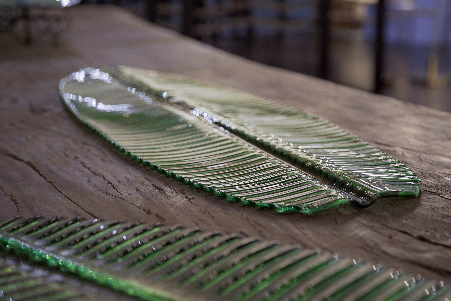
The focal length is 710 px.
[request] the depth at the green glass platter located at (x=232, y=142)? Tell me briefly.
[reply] Roughly 72.1 centimetres from the viewpoint.
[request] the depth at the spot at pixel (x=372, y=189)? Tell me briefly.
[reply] Roughly 61.1 centimetres from the viewpoint.
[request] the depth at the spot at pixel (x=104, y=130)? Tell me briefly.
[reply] Roughly 79.8 centimetres from the viewpoint.
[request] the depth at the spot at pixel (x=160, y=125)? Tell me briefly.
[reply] Roughly 79.4 centimetres from the viewpoint.
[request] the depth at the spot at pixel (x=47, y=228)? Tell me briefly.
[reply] Roughly 59.2 centimetres from the viewpoint.
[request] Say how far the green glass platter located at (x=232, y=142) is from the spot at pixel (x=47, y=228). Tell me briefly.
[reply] About 21.4 centimetres apart.
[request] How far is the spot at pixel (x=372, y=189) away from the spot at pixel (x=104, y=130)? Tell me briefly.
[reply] About 32.6 centimetres apart.
